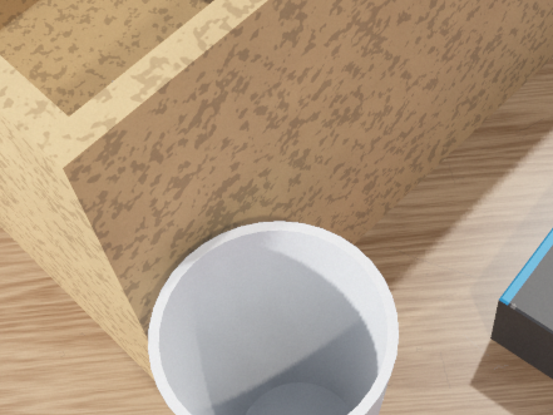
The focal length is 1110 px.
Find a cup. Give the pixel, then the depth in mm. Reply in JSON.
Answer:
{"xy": [277, 357], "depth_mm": 388}

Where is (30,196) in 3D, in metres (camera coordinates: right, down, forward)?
(-0.073, -0.003, 0.331)

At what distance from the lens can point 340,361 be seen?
378 mm

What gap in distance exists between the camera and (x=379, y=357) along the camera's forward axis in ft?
1.07

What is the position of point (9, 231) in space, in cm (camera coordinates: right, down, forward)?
(-10.6, 0.9, 44.1)

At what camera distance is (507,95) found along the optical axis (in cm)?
45.9

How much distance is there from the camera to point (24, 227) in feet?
1.30

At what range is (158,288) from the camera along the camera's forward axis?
1.103ft

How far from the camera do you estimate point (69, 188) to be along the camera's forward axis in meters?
0.27

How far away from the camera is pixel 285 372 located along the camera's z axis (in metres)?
0.40

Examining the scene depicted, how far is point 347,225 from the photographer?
0.42 m
